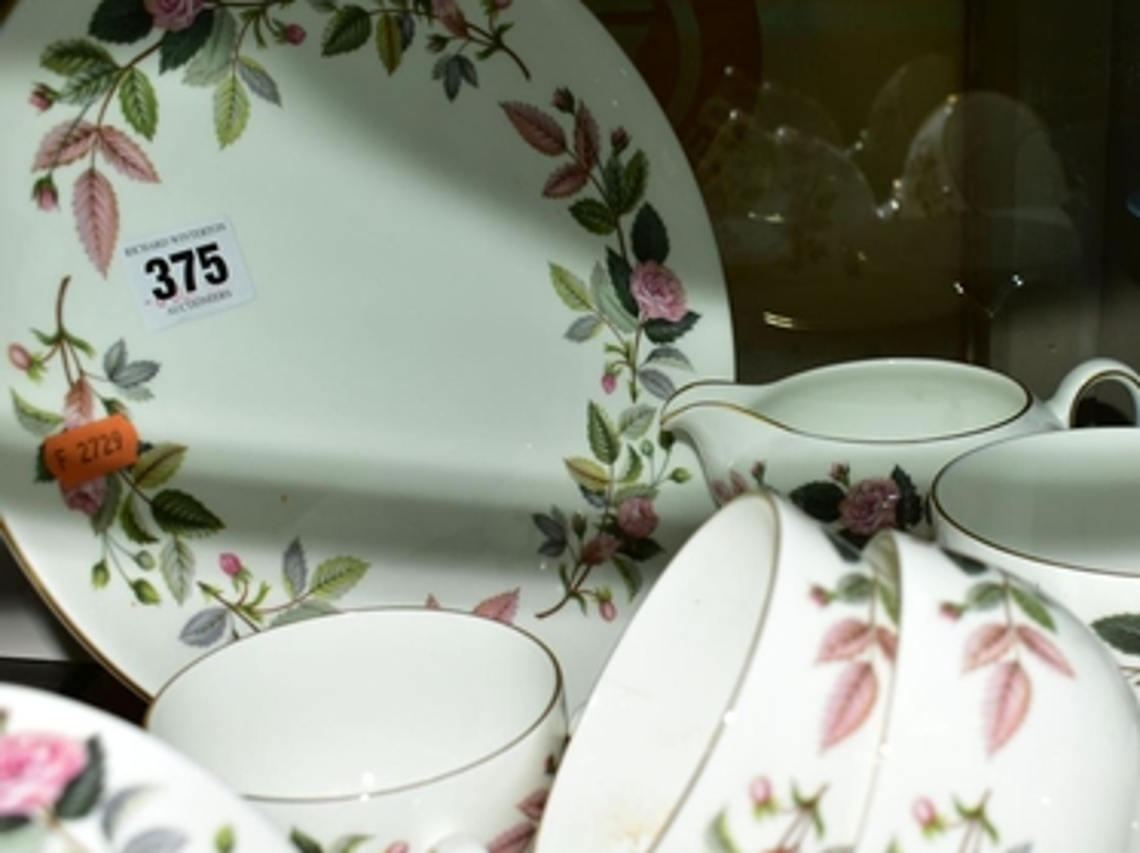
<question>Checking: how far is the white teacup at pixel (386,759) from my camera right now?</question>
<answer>I'd say 0.60 m.</answer>
